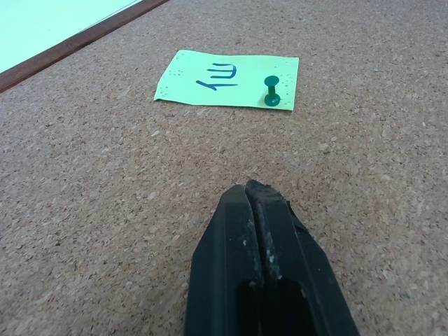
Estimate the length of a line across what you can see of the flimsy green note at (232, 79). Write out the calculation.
Actual span ~ 7.9 cm
Opposite edges: (161, 75), (296, 84)
Apparent span = sqrt((296 - 161)**2 + (84 - 75)**2) = 135 px
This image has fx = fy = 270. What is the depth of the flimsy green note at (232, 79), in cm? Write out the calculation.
Distance = focal length * actual span / apparent span = 270 * 7.9 / 135 = 15.8 cm
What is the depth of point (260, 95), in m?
0.145
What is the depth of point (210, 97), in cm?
14.7
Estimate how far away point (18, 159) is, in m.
0.128
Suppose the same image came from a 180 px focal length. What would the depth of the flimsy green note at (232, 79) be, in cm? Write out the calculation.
Distance = focal length * actual span / apparent span = 180 * 7.9 / 135 = 10.5 cm
